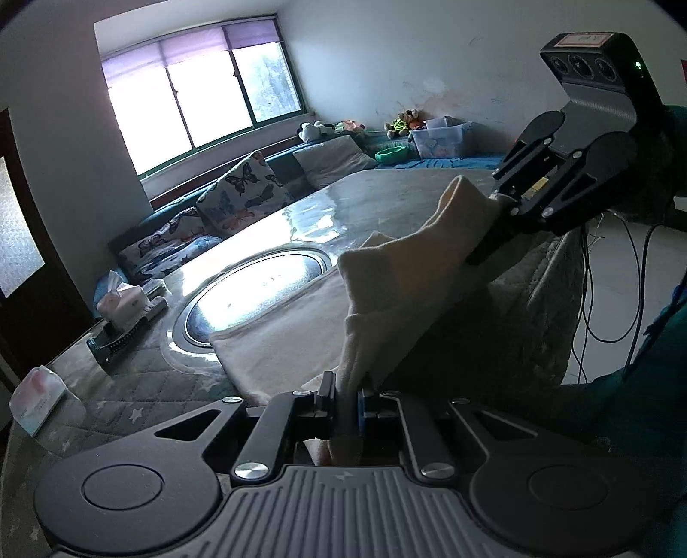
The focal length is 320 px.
1. Find a cream cloth. Give the pixel, then the depth in inches. It may not be in the frame, in which case answer "can't see it".
(x=279, y=339), 12.8 in
